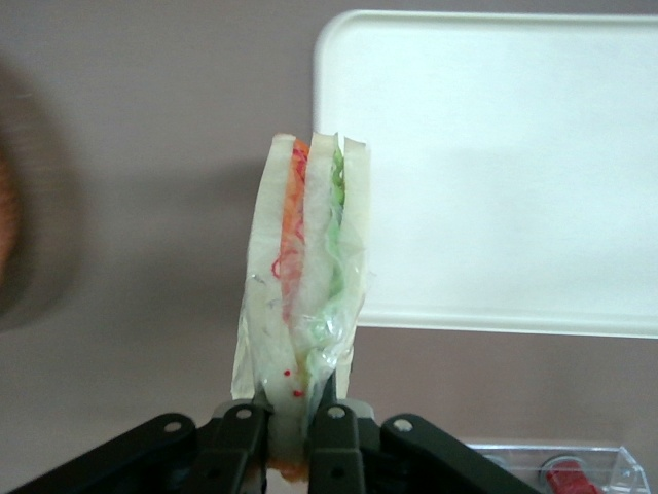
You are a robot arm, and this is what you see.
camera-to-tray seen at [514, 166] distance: 33.9 centimetres.
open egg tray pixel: Not in this picture.
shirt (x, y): Not visible.
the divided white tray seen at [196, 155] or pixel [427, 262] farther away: No divided white tray in this image.
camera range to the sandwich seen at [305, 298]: 13.3 centimetres.
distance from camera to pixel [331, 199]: 14.8 centimetres.
